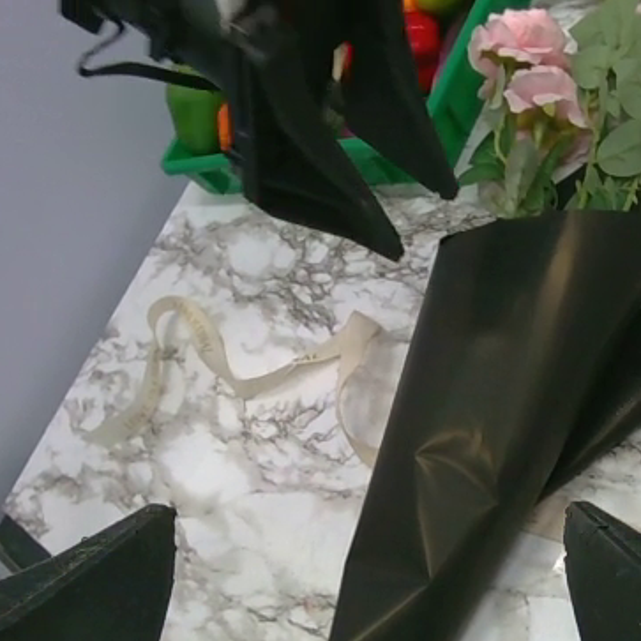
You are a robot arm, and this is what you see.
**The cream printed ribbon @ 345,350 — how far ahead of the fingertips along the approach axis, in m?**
Approx. 0.324 metres.

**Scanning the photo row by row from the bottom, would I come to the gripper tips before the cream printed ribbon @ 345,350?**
Yes.

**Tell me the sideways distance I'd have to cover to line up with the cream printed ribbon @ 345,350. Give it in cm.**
Close to 3.1 centimetres left.

